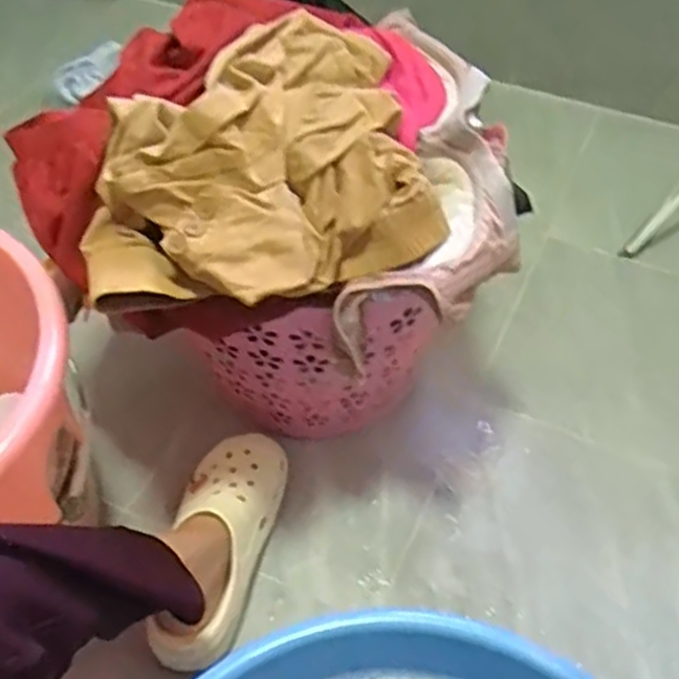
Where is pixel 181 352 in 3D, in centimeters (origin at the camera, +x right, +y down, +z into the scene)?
(-19.5, 1.6, 98.2)

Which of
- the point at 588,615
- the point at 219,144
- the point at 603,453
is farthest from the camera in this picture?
the point at 603,453

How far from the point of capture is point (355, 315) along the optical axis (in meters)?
0.68

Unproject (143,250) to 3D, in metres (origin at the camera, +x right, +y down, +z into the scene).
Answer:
(-0.157, -0.070, 0.635)

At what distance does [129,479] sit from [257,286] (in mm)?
418

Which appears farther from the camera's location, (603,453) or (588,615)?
(603,453)

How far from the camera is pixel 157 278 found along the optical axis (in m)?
0.64

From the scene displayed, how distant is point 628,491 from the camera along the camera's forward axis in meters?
0.88

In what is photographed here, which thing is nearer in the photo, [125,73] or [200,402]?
[125,73]

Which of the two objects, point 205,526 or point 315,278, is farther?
point 205,526

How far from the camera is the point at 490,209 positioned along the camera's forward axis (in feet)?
2.22

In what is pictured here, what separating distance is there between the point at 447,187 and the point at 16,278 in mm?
449

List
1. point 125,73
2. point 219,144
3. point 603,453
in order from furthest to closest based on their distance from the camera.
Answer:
point 603,453 > point 125,73 > point 219,144

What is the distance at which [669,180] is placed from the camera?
1127mm

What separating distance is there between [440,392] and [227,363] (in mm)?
276

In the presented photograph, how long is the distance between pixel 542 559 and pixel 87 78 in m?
0.66

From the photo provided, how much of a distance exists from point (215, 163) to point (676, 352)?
0.62 m

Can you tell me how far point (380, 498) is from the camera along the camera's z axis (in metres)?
0.88

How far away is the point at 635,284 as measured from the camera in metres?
1.03

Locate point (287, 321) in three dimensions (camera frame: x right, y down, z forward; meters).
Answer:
(-0.047, -0.016, 0.714)

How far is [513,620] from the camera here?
814 mm

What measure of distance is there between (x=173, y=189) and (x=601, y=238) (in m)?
0.69

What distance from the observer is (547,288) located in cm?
105.5
